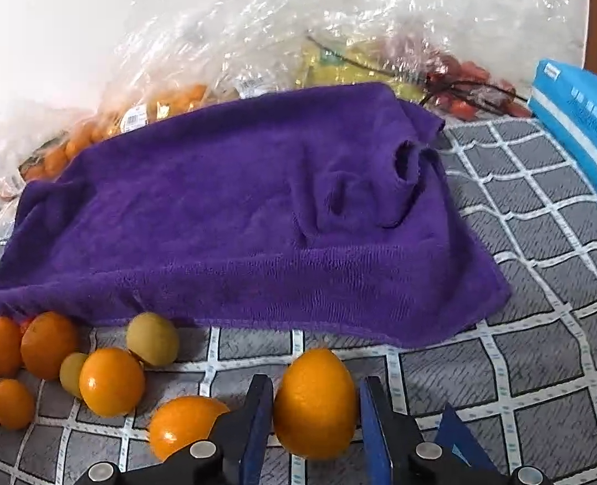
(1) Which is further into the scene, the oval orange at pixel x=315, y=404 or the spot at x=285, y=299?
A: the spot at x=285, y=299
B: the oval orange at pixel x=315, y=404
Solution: A
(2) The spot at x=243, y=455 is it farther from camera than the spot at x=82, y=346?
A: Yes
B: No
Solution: B
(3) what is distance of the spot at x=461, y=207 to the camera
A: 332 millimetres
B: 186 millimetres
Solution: B
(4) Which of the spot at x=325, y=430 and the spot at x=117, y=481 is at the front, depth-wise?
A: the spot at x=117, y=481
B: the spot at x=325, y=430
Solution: A
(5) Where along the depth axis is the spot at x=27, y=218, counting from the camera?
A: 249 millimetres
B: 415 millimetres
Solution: A
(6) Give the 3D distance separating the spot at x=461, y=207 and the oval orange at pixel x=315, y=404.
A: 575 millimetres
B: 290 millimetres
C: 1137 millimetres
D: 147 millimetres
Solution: D
